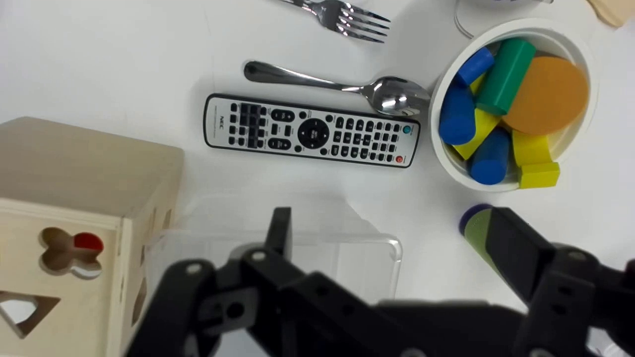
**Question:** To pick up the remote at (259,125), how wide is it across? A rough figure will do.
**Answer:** 5 cm

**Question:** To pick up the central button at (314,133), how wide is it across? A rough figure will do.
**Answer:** 3 cm

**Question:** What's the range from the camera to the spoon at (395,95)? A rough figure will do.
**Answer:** 35 cm

